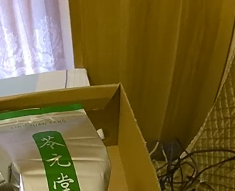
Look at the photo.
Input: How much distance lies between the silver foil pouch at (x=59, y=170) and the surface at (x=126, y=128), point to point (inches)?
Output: 9.6
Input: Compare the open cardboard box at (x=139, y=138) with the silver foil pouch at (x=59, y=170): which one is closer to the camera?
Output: silver foil pouch
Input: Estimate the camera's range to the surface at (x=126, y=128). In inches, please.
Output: 13.8
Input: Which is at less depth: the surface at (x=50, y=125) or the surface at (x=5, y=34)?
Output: surface at (x=50, y=125)
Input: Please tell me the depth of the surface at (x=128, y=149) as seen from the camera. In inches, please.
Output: 13.6
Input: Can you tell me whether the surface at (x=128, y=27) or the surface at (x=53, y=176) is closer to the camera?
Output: surface at (x=53, y=176)
